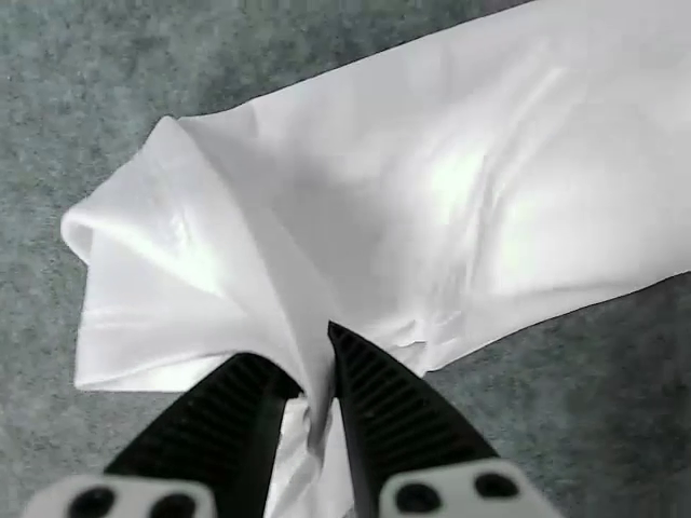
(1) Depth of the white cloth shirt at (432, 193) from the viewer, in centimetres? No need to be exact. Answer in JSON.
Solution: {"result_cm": 20}
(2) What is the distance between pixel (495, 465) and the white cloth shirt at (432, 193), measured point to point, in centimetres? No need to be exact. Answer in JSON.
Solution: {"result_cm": 13}
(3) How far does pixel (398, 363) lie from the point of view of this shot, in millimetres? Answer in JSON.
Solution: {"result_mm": 108}
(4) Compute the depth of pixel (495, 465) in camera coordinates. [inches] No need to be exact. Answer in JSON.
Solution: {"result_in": 3}
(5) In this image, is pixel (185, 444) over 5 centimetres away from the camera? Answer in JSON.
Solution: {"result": true}
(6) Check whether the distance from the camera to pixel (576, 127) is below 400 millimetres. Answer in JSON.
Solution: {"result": true}
